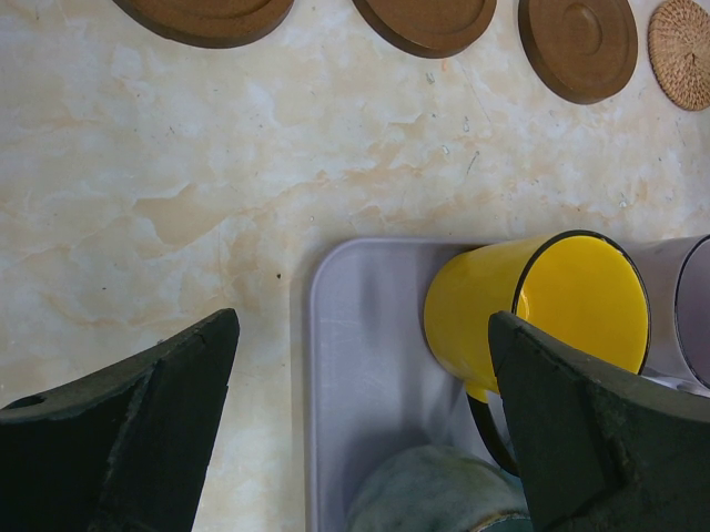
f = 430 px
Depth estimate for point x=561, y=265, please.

239mm.

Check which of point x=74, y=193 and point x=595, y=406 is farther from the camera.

Point x=74, y=193.

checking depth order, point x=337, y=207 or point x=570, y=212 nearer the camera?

Point x=337, y=207.

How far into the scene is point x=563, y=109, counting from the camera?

321mm.

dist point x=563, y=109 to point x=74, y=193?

320mm.

